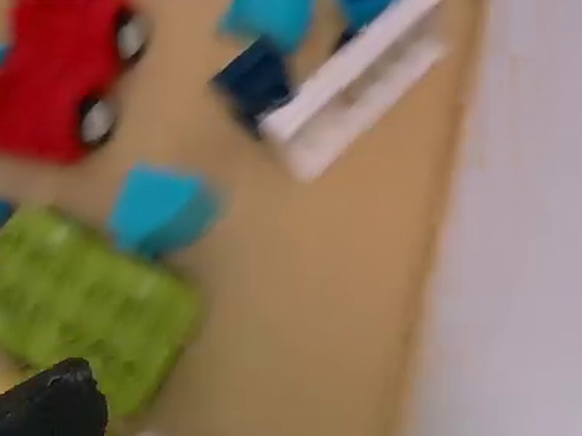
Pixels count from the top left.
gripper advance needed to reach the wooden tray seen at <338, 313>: 132 mm
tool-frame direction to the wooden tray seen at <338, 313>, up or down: down
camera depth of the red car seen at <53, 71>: 279 mm
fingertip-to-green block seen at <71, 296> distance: 190 mm
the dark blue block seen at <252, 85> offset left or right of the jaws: left 57 mm
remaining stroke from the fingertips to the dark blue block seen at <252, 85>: 184 mm
